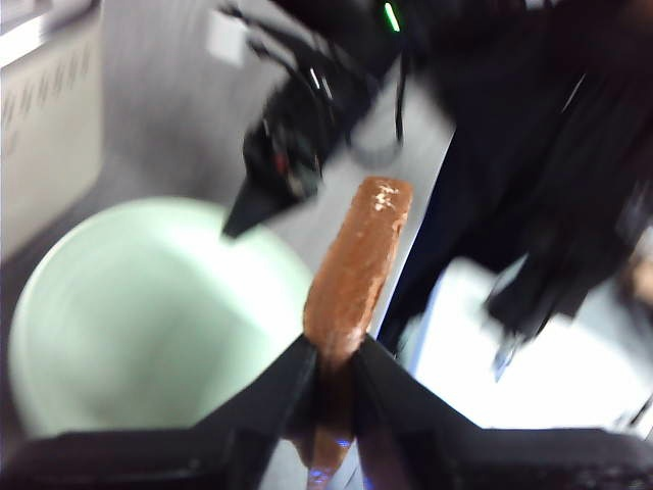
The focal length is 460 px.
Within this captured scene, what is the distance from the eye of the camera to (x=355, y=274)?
0.11 m

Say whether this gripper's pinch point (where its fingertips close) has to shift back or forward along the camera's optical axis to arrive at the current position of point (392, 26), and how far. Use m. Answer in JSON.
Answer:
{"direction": "forward", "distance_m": 0.147}

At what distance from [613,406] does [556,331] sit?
9.5cm

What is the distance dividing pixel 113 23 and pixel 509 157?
22.92 inches

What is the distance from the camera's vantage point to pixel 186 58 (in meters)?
0.58

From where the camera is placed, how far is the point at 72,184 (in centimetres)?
37.6

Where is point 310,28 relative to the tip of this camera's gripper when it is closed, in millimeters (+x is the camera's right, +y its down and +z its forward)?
(-14, -158, 147)

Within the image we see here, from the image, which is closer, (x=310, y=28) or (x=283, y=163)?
(x=310, y=28)

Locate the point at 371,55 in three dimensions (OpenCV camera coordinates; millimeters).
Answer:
(23, -117, 287)

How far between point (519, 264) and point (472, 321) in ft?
0.26

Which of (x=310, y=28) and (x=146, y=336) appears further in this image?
(x=146, y=336)

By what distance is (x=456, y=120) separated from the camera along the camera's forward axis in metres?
0.73

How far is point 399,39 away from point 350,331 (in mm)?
233

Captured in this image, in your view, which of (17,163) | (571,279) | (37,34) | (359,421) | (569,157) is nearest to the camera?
(359,421)

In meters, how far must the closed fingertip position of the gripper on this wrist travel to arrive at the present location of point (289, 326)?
0.28

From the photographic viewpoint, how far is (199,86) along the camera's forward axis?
0.56m

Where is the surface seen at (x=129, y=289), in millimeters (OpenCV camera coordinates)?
(-162, 35, 367)

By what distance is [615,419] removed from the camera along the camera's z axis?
49.4 centimetres

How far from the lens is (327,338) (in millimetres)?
108

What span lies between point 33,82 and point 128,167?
0.623 ft

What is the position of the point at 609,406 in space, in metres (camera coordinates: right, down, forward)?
(0.297, 0.174, 0.501)

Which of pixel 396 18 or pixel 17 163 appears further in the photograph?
pixel 17 163

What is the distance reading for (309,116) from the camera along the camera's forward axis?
307 mm

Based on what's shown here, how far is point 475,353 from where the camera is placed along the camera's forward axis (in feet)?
1.58

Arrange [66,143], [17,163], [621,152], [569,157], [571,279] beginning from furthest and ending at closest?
1. [569,157]
2. [621,152]
3. [571,279]
4. [66,143]
5. [17,163]

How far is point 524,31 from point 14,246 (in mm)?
624

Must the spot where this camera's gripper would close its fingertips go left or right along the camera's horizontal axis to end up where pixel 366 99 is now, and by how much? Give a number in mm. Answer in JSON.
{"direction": "right", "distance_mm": 22}
